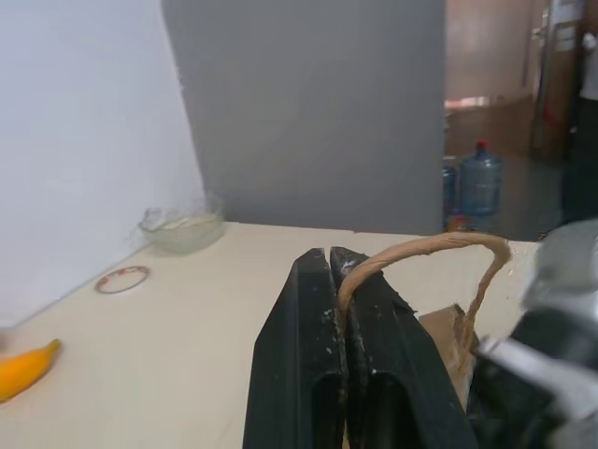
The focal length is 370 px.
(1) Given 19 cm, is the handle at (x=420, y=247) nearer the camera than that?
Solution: yes
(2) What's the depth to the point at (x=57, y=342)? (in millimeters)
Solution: 462 mm
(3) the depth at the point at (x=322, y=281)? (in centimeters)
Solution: 7.4 cm
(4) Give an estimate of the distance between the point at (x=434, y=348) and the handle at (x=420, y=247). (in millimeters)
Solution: 23 mm
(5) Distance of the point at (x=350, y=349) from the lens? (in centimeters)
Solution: 6.4 cm
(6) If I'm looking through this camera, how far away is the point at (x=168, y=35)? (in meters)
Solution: 0.746 m
